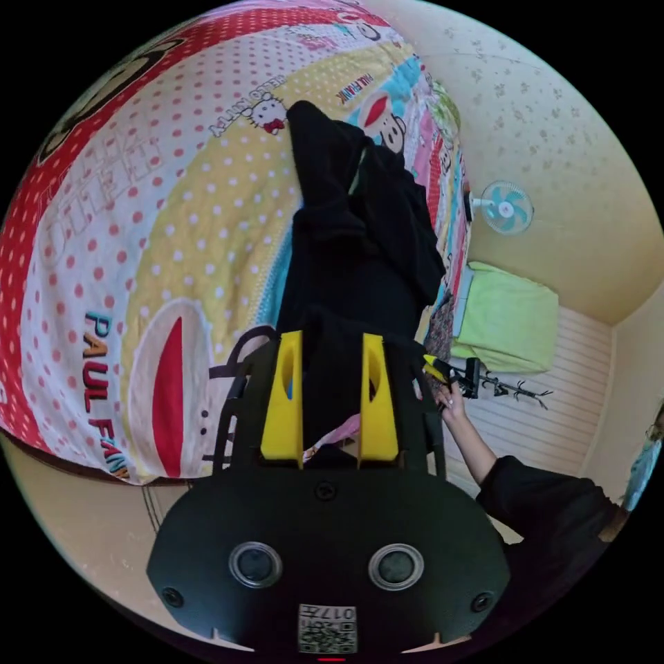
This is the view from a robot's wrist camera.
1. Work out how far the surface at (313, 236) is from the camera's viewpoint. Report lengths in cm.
Approx. 17.1 cm.
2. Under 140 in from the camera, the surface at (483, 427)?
Yes.
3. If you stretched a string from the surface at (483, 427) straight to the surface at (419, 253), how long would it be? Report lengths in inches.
Approx. 95.1 in.
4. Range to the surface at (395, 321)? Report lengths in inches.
Approx. 15.6 in.
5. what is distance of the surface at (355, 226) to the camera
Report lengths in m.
Approx. 0.166 m.
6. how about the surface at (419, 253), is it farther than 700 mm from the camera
No.
